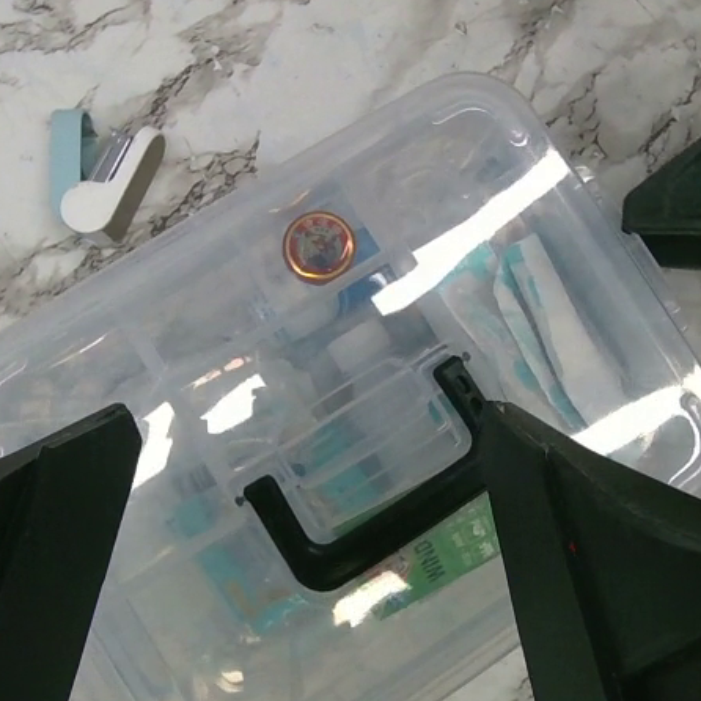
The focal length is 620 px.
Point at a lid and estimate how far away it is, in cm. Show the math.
Pixel: (271, 338)
Edges: (204, 214), (471, 675)
Apparent span = √((471 - 204)² + (675 - 214)²) = 533 px
Real span ≈ 17.1 cm
Depth = focal length × real span / apparent span = 620 × 17.1 / 533 = 19.9 cm
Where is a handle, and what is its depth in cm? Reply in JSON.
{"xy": [322, 566], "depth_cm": 18.5}
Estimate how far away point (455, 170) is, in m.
0.20
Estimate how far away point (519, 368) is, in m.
0.20
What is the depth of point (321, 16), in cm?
34.1
